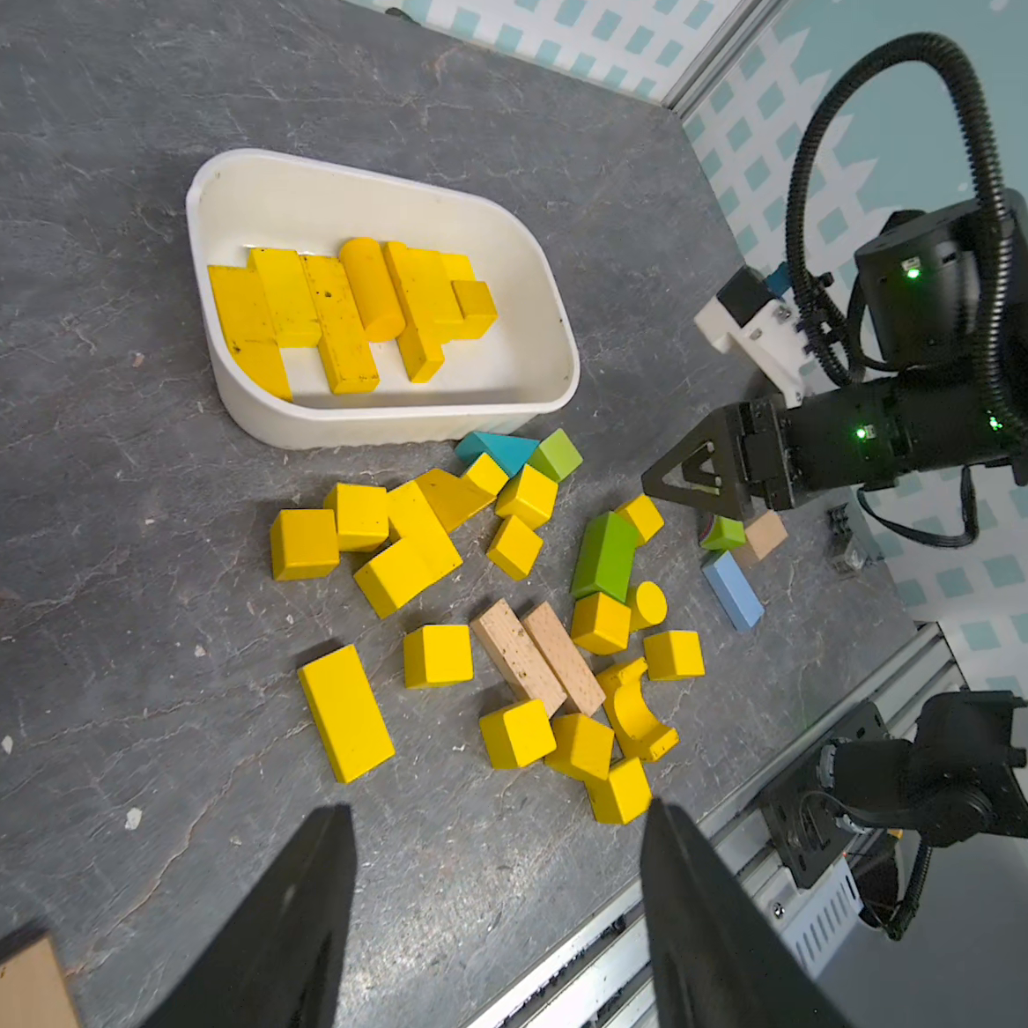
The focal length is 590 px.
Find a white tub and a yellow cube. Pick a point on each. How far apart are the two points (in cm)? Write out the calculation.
White tub: at (265, 197), depth ≈ 35.8 cm
Yellow cube: at (435, 648), depth ≈ 33.3 cm
Offset in the image plane ≈ 27.2 cm
Depth offset = 35.8 - 33.3 = 2.5 cm
Distance = √(offset in the image plane² + depth offset²) = √(27.2² + 2.5²) = 27.3 cm
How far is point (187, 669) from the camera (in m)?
0.292
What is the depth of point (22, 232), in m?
0.322
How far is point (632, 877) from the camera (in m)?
0.380
